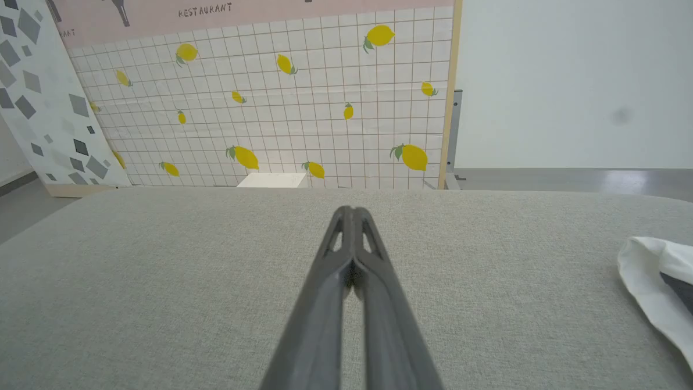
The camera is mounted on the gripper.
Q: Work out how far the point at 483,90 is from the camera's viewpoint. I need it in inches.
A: approximately 36.6 inches
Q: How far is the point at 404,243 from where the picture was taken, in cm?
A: approximately 31.4 centimetres
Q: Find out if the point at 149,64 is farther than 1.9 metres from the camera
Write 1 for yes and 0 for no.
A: 0
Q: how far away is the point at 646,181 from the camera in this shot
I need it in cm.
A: approximately 98.9 centimetres
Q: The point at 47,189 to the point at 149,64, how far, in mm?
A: approximately 1021 millimetres
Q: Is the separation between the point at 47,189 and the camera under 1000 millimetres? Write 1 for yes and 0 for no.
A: 0
